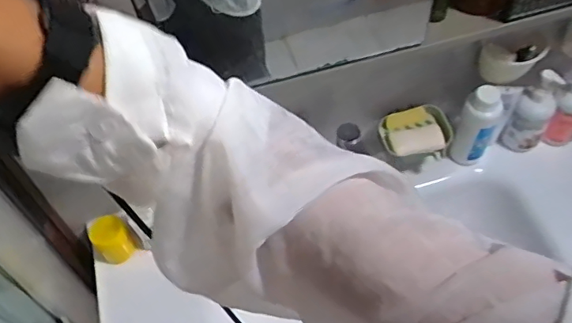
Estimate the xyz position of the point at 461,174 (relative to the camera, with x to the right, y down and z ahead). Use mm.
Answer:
(350, 26, 1061)

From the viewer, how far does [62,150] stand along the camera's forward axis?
0.259 metres

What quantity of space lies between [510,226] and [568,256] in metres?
0.139

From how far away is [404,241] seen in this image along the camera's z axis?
0.275m

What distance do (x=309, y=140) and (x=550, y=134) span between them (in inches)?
33.64

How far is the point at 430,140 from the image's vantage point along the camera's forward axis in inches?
39.21

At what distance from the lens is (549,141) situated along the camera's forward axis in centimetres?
103.4

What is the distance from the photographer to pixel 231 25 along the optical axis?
119.6cm

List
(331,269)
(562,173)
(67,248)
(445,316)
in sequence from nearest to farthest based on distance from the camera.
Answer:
(445,316)
(331,269)
(67,248)
(562,173)

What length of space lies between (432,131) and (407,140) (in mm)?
59

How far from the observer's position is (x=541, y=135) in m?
1.012

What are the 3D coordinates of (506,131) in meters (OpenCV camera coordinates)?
(0.447, -0.062, 1.077)

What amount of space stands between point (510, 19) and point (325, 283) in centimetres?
58.0

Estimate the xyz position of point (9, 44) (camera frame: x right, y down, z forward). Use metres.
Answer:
(-0.114, -0.048, 0.220)

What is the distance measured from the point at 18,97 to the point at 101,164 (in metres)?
0.049

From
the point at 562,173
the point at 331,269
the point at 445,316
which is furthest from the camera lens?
the point at 562,173

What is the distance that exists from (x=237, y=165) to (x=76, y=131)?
0.085 metres

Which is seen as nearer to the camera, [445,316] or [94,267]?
[445,316]

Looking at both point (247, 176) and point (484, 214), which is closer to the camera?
point (247, 176)

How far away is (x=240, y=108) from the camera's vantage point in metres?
0.308

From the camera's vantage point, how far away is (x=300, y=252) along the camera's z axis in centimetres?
29.7

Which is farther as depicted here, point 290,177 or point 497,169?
point 497,169

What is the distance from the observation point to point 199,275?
33.0 centimetres
